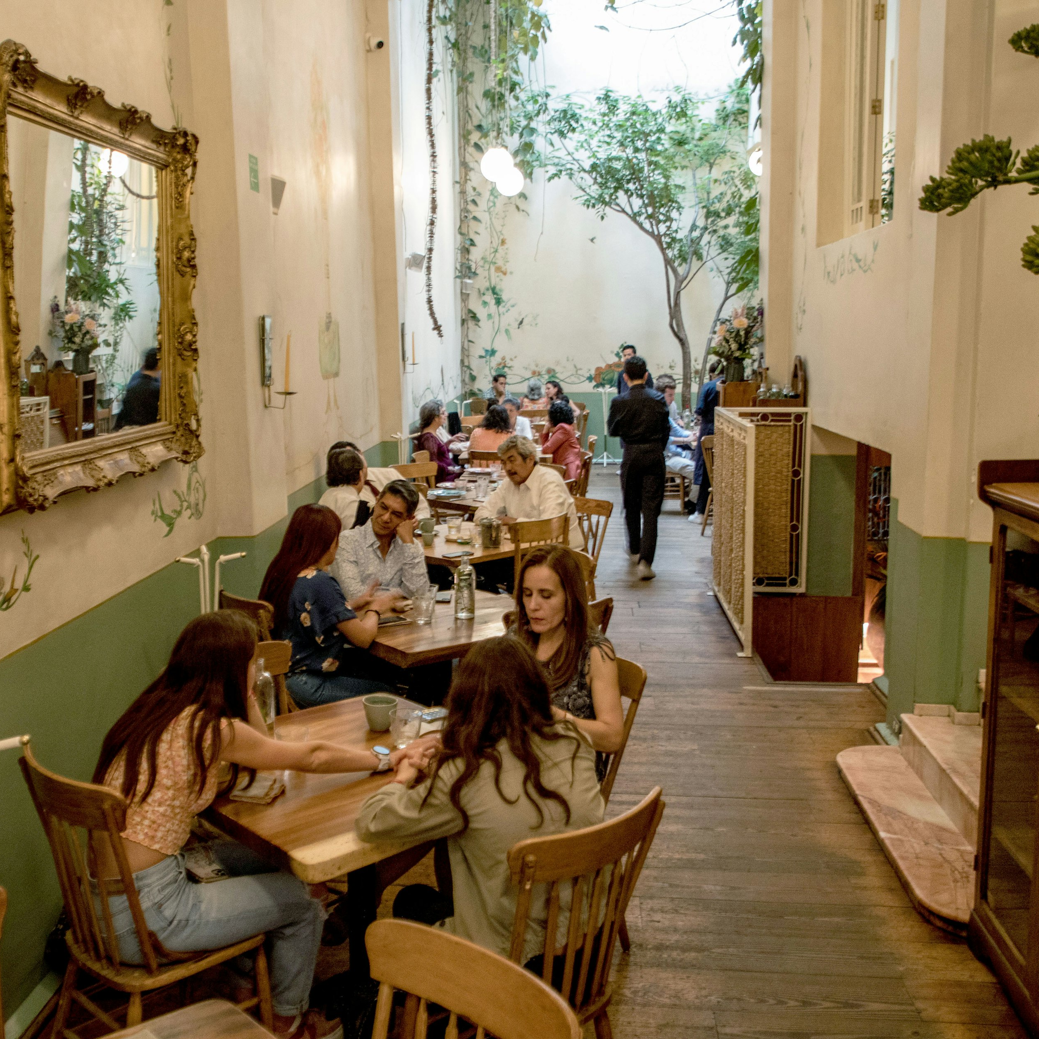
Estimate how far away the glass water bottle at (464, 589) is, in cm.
450.0
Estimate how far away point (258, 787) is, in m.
2.795
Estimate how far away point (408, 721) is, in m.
3.238
